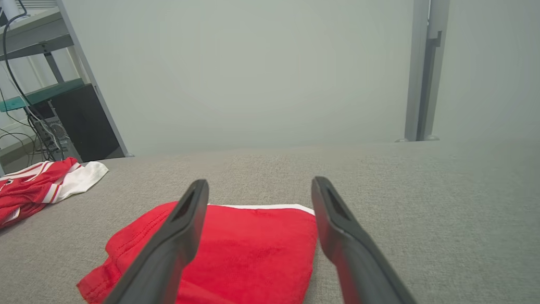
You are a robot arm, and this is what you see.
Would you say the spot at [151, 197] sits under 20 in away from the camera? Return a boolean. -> True
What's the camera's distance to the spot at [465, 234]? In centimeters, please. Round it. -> About 24 cm
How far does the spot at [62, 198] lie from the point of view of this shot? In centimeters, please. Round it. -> About 41 cm
